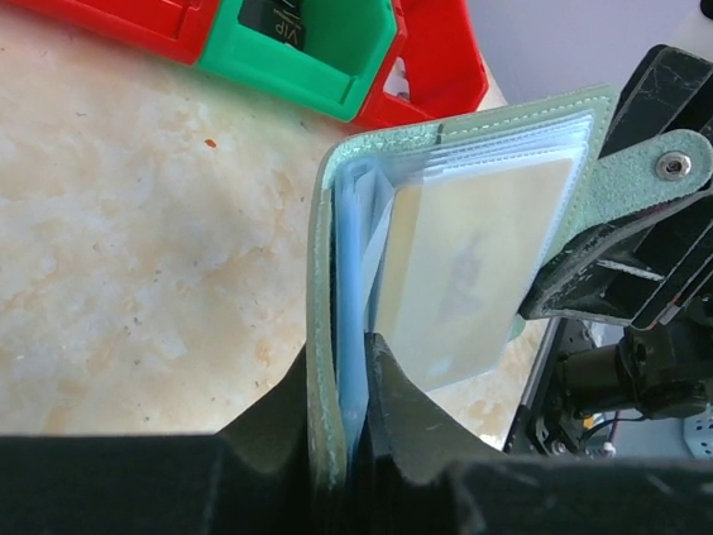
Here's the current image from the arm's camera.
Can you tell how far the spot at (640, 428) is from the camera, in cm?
66.9 cm
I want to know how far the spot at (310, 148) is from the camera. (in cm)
38.5 cm
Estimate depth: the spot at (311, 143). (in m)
0.388 m
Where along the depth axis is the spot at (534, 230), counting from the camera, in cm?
16.6 cm
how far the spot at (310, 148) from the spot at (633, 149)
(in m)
0.232 m
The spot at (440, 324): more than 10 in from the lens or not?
nope
